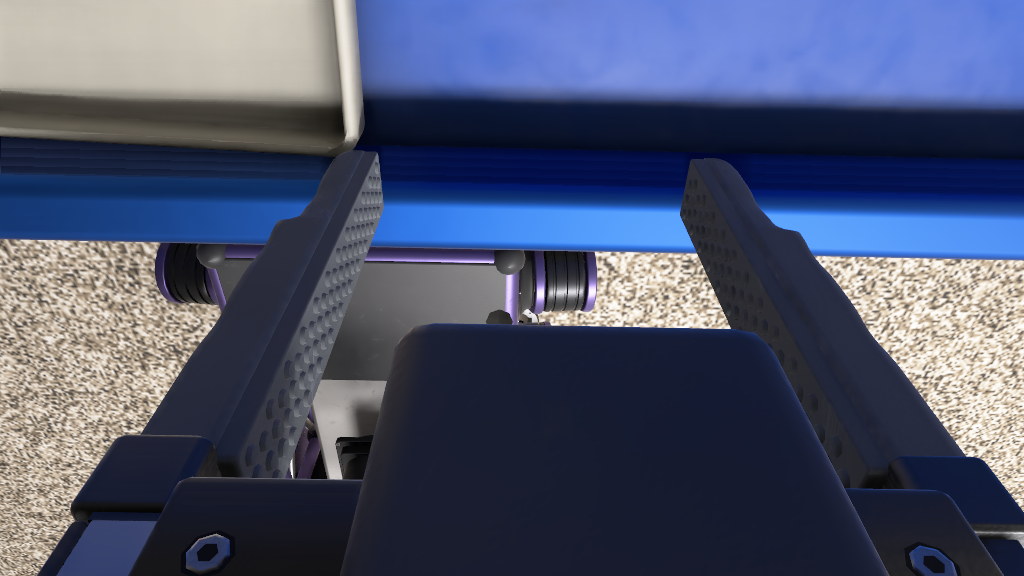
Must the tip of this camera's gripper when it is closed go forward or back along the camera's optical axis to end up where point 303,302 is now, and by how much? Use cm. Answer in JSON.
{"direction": "back", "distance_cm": 5.9}

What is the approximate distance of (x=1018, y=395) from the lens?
4.933ft

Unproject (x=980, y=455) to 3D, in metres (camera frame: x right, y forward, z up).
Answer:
(1.232, 1.631, -0.440)

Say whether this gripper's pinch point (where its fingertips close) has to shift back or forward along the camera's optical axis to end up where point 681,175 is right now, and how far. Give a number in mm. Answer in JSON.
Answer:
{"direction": "forward", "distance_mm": 90}

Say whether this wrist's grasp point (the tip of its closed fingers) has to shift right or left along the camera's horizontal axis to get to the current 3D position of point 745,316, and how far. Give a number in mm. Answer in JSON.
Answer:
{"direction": "right", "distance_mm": 40}

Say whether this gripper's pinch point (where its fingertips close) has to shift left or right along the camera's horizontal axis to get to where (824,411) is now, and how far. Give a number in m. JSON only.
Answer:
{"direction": "right", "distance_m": 0.040}

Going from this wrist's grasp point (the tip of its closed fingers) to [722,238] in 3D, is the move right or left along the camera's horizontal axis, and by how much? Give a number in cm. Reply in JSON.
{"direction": "right", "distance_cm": 4.0}

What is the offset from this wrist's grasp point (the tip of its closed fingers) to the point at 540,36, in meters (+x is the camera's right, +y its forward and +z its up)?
(0.006, 0.084, 0.074)

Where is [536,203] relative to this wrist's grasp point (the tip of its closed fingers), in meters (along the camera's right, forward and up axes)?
(0.004, 0.078, 0.005)

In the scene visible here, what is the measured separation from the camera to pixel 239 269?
63.7 cm

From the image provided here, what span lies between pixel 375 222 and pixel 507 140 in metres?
0.130

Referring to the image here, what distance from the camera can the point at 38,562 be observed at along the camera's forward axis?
194.0cm

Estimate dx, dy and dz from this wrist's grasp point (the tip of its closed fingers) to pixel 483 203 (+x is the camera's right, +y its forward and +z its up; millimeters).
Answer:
(-17, 78, 5)

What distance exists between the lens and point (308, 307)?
0.107 meters

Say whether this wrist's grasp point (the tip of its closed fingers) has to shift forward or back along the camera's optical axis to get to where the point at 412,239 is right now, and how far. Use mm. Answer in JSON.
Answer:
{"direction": "forward", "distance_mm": 87}

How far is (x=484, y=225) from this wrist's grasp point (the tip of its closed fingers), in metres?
0.085

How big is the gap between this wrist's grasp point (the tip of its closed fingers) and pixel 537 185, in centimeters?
8.1

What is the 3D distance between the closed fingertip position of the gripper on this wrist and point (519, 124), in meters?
0.114

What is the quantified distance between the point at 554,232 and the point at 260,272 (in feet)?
0.502

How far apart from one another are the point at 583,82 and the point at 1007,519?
222 mm
